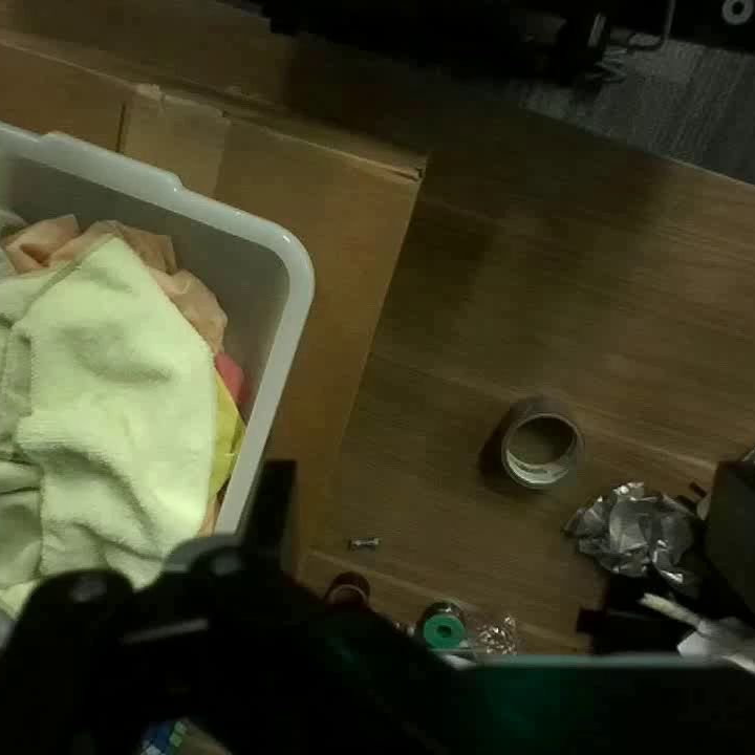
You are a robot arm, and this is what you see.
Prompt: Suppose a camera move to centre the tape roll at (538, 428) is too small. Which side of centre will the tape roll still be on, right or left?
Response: Right

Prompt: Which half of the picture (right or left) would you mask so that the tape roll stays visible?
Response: Left

